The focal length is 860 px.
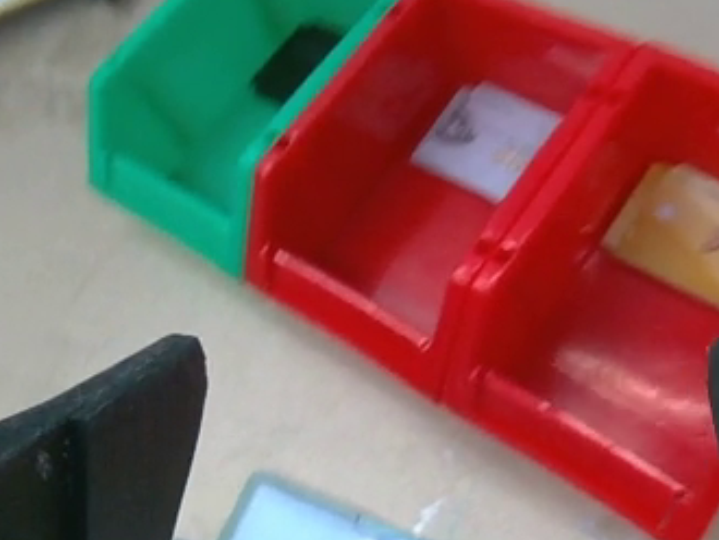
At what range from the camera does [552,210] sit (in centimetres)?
34.5

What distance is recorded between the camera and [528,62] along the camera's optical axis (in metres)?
0.42

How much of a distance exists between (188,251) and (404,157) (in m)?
0.13

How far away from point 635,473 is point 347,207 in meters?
0.20

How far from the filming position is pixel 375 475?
397mm

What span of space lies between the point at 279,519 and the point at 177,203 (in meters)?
0.17

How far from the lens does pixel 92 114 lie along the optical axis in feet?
1.52

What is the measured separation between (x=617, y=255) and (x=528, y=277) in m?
0.07

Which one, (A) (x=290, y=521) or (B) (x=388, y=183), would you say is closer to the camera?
(A) (x=290, y=521)

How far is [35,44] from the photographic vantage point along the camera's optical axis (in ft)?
1.99

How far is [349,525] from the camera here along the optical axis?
381mm

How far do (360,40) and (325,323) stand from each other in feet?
0.45

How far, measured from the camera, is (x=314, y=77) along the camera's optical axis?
0.41 metres

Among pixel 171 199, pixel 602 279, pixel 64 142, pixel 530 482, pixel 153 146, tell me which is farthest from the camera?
pixel 64 142

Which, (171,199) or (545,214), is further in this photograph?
(171,199)

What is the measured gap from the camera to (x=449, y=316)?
0.35m

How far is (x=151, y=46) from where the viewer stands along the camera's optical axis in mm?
464

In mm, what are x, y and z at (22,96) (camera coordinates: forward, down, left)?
(586, -114, 219)

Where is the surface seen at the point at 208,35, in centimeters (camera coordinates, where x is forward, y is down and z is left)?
(48.9, -13.1, 8.3)

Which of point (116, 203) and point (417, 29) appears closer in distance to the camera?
point (417, 29)

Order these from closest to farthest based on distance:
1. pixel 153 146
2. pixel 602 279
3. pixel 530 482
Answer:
pixel 530 482 < pixel 602 279 < pixel 153 146

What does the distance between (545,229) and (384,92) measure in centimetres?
12.8

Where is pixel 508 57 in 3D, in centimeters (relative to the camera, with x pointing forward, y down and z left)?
(43.3, -10.9, -7.7)
